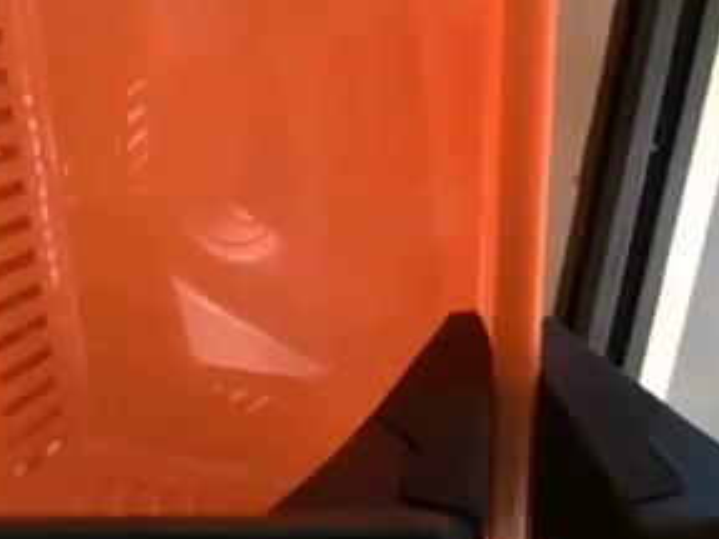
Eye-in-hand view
Is the camera closer to the point at [11, 256] than to the point at [592, 249]?
A. Yes
B. No
A. Yes
Of the point at [637, 485] and the point at [412, 272], which one is farther from the camera?
A. the point at [412, 272]
B. the point at [637, 485]
A. the point at [412, 272]
At what distance from the camera does the point at [304, 492] appear?
A. 4.1 cm
B. 6.3 cm
B. 6.3 cm
What's the depth to the point at [662, 229]?
A. 21.2 cm
B. 10.9 cm
C. 41.2 cm
A. 21.2 cm
Looking at this photo, what's the depth of the point at [116, 364]?
A. 20.3 cm
B. 9.8 cm
A. 20.3 cm
